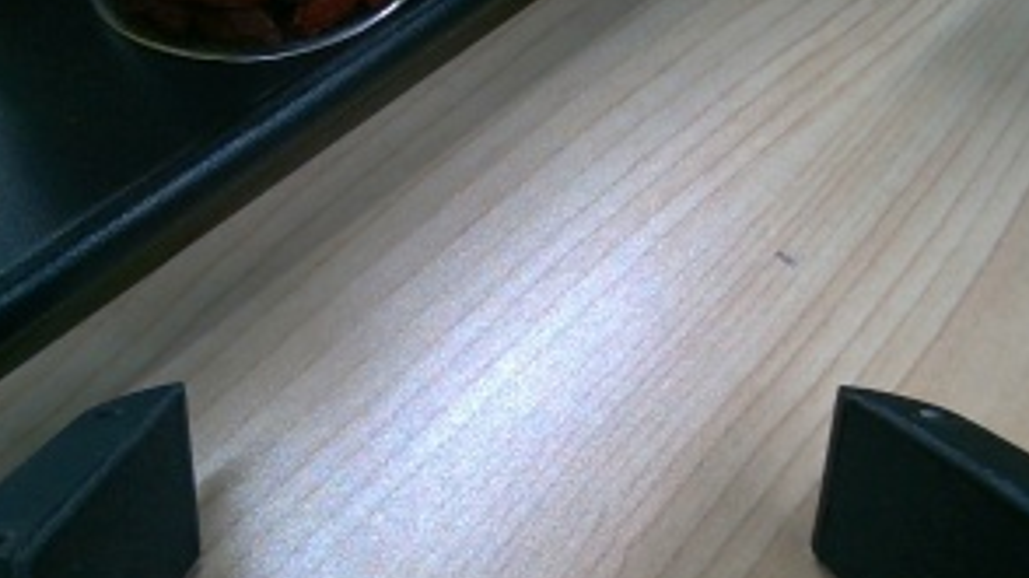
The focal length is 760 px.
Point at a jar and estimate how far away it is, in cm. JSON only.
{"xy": [211, 8], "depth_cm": 12.3}
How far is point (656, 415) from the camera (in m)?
0.110
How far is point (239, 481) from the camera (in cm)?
10.6
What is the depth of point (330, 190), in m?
0.131
